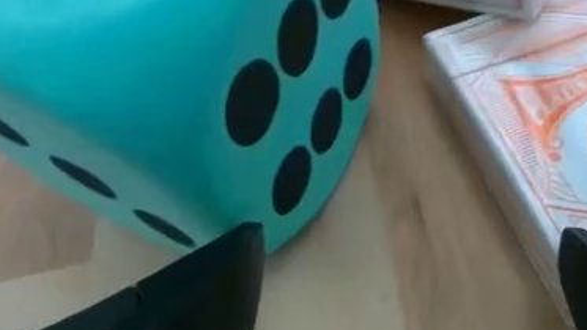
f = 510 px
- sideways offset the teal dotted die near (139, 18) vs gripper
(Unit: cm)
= 4.8 left
